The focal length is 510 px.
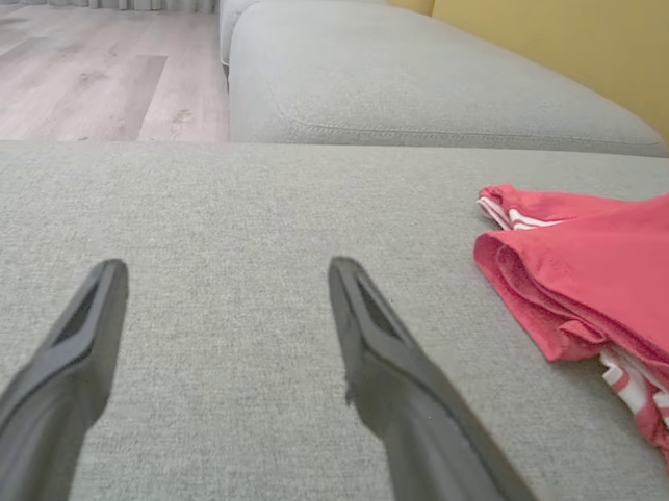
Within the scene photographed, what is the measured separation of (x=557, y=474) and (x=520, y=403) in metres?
0.029

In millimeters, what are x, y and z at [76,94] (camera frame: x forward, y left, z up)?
(1584, 872, 539)

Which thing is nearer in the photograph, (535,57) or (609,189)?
(609,189)

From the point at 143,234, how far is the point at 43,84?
1752 mm

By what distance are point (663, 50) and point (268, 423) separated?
2.892 ft

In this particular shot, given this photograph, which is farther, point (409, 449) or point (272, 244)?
point (272, 244)

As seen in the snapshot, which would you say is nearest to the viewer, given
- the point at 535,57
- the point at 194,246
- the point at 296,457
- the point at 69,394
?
the point at 69,394

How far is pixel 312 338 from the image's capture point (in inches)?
9.03

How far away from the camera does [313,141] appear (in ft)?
2.070

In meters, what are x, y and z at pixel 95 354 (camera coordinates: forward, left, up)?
(0.076, 0.038, -0.017)

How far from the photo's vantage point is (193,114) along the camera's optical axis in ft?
5.088

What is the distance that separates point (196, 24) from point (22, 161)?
2935 mm

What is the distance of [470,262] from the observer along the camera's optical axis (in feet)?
0.978

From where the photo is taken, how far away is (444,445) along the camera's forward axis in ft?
0.224

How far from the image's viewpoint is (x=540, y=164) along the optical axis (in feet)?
1.525

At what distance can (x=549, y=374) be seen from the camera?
238mm

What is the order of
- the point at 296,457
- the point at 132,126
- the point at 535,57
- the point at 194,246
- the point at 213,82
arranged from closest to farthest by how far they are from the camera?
the point at 296,457 < the point at 194,246 < the point at 535,57 < the point at 132,126 < the point at 213,82

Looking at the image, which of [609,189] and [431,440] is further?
[609,189]

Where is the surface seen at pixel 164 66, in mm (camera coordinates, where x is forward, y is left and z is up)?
(2017, 702, 780)

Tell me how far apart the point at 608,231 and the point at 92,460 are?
0.267 metres

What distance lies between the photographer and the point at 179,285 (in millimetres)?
242

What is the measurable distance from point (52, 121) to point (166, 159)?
1.251 metres

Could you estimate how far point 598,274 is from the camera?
259 millimetres
